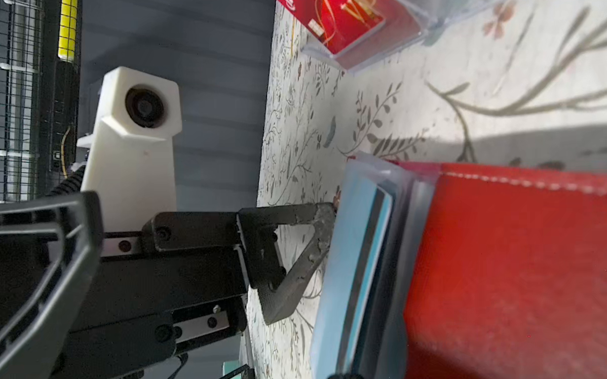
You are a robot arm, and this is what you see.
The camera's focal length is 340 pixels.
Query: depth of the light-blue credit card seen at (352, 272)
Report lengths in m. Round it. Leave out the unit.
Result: 0.11
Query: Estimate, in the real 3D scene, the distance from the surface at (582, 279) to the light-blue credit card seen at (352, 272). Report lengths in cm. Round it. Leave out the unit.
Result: 7
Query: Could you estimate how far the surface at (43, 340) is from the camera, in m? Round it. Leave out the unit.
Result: 0.11
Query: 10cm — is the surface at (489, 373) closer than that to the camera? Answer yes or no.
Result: yes
